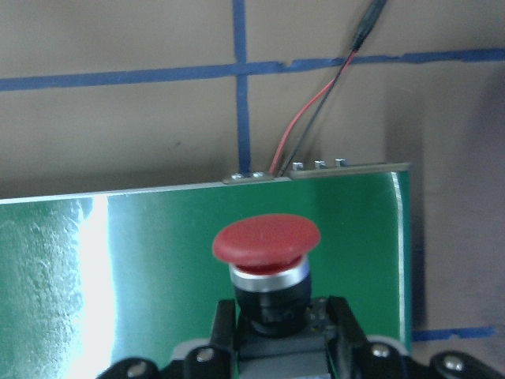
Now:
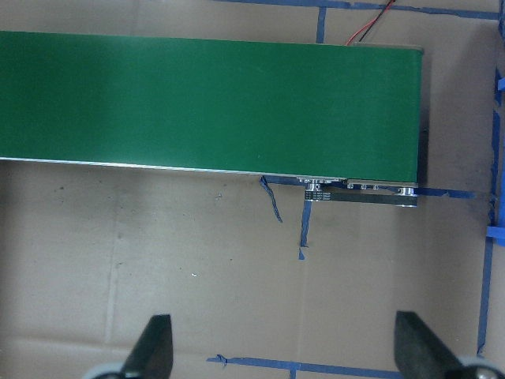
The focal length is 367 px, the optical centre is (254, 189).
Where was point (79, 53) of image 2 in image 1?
out of view
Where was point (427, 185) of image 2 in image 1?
[427, 327]
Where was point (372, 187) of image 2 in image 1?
out of view
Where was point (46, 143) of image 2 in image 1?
out of view
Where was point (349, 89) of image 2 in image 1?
hidden
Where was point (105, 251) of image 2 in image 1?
out of view
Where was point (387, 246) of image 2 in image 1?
out of view
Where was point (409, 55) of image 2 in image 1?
[386, 183]
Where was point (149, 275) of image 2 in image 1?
out of view
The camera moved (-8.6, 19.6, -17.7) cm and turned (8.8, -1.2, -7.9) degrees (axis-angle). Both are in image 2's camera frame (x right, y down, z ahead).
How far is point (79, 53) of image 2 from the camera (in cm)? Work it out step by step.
Same point in image 1: out of view, so can't triangulate
Depth ≈ 43.0 cm
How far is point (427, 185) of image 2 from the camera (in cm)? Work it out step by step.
Same point in image 1: (427, 327)
Lens distortion: small
Corrected for the turn = (427, 327) rotated by (-8.8, 1.2, 7.9) degrees = (424, 424)
Parallax in y = 424 − 185 = 239 px
Pixels from centre = 424 − 189 = 235 px
Depth = (focal length × move down − pixels from centre × move ahead) / parallax = (367 × 19.6 − 235 × (-17.7)) / 239 = (7193.2 − (-4159.5)) / 239 = 11352.7 / 239 = 47.5 cm
